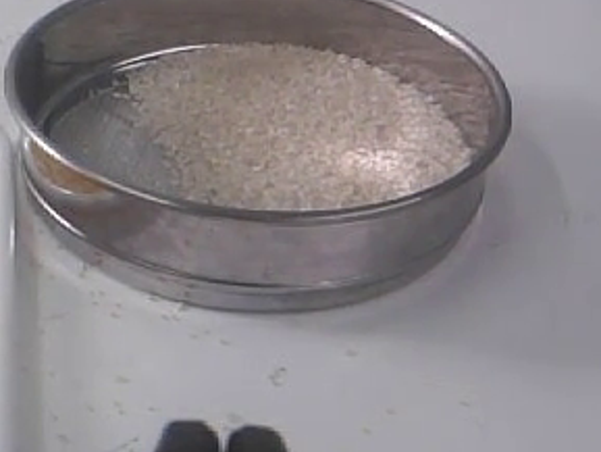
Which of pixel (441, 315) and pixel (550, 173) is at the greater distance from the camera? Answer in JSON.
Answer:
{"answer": "pixel (550, 173)"}
